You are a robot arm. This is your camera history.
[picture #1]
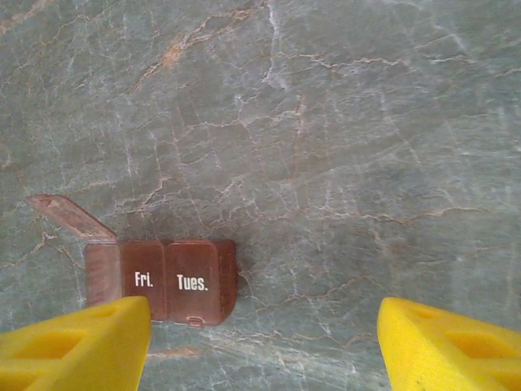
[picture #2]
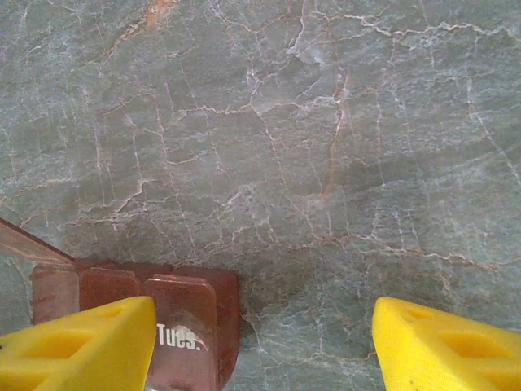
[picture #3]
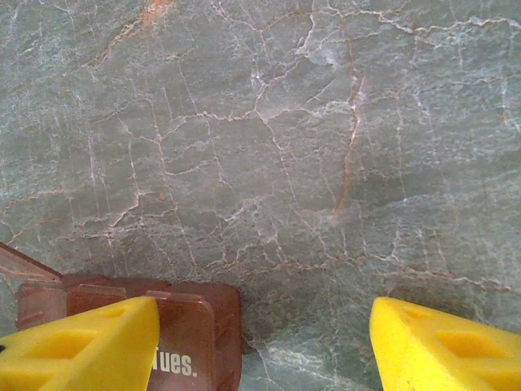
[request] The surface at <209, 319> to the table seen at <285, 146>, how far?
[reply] About 5.8 centimetres.
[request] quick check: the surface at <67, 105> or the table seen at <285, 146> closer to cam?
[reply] The table seen at <285, 146>.
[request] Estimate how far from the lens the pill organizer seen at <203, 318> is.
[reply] About 9.3 centimetres.
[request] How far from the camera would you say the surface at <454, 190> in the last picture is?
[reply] About 8.8 centimetres.
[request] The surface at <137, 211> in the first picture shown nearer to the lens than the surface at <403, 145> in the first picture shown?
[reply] No.
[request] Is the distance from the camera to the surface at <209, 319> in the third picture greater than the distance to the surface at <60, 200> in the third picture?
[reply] No.
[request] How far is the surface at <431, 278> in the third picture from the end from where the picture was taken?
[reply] About 13.3 centimetres.
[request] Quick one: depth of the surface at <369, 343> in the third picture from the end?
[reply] About 14.1 centimetres.
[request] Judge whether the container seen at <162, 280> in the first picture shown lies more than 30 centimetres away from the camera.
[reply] No.
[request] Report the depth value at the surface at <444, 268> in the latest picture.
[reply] About 8.9 centimetres.
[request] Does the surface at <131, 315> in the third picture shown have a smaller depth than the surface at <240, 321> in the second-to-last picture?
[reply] Yes.
